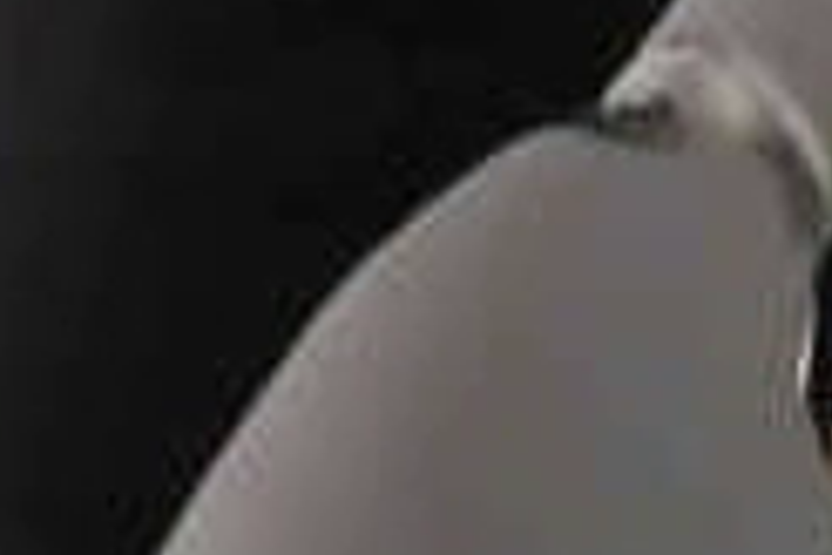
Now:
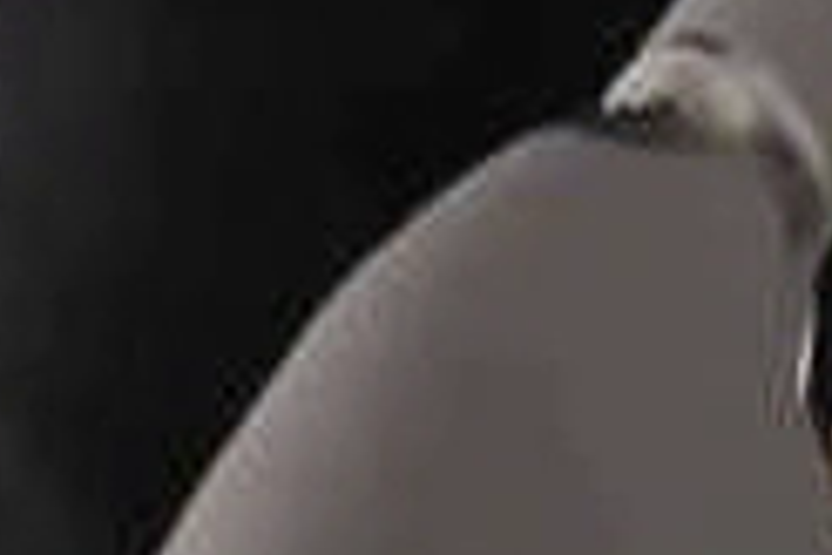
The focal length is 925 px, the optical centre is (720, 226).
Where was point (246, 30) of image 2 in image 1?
[184, 92]
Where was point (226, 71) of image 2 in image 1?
[162, 131]
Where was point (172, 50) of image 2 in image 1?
[109, 109]
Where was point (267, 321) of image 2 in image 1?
[195, 377]
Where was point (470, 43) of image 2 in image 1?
[403, 112]
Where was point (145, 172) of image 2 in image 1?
[77, 228]
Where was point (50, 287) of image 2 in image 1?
out of view
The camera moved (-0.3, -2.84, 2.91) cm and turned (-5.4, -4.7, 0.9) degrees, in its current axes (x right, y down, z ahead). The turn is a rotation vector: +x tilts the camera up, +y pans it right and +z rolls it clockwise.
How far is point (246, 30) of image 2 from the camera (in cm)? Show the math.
Same point in image 1: (184, 92)
Lens distortion: too large to triangulate
Depth ≈ 96.7 cm
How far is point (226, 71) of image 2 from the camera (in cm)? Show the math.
Same point in image 1: (162, 131)
Lens distortion: too large to triangulate
Depth ≈ 97.0 cm
